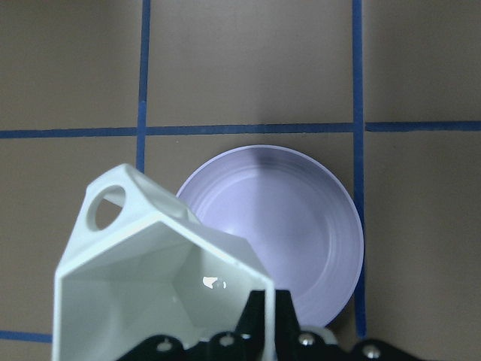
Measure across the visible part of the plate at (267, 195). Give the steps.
Real span ≈ 18.2 cm
Opposite edges: (223, 153), (354, 287)
Span in the image = √((354 - 223)² + (287 - 153)²) = 187 px
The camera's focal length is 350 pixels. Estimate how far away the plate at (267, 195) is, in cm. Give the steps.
Depth = focal length · real span / span in the image = 350 · 18.2 / 187 = 34.1 cm
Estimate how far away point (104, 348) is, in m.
0.142
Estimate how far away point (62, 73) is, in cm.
41.3
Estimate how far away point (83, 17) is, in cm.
41.3
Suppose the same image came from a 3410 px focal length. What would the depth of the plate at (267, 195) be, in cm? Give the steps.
Depth = focal length · real span / span in the image = 3410 · 18.2 / 187 = 331.9 cm
